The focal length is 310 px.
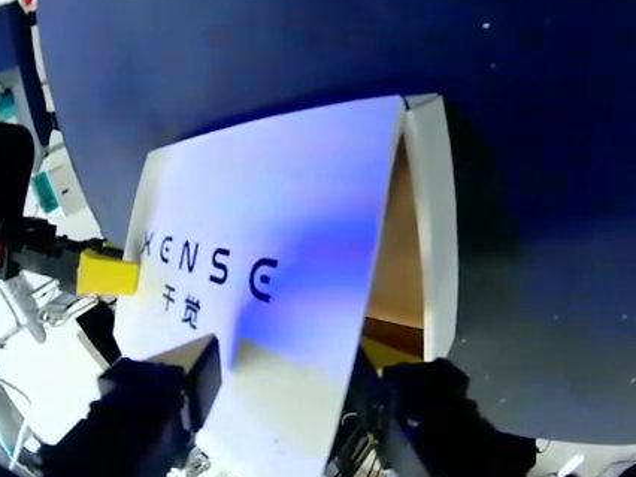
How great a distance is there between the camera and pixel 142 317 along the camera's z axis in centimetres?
17.4

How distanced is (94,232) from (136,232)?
3139 millimetres

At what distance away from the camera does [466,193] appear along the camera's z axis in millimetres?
132

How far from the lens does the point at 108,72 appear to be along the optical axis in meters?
0.252

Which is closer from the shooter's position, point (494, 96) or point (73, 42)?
point (494, 96)

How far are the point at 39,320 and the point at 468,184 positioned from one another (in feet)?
5.986

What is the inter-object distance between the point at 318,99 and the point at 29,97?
1.265m

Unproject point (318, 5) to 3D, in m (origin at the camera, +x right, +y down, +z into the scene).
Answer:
(0.004, -0.109, 0.118)

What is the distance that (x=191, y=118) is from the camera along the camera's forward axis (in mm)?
213

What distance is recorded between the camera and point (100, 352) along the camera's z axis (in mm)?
1439

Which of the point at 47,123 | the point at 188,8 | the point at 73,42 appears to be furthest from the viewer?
the point at 47,123

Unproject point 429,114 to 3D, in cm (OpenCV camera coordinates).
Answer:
(3.9, -4.1, 9.7)

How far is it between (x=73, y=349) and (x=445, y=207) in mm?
3672

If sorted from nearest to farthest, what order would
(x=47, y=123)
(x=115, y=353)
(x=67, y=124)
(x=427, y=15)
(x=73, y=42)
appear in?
1. (x=427, y=15)
2. (x=73, y=42)
3. (x=67, y=124)
4. (x=47, y=123)
5. (x=115, y=353)

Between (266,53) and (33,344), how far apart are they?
143.50 inches

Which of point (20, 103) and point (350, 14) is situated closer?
point (350, 14)

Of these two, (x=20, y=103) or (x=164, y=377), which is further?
(x=20, y=103)

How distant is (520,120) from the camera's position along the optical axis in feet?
0.331

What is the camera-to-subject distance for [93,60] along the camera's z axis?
260 millimetres

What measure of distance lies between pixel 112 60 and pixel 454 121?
32.5 centimetres

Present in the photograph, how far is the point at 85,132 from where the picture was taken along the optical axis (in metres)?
0.376

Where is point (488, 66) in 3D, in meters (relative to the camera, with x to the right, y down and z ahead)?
(0.071, -0.065, 0.097)

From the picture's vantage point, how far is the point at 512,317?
0.482ft
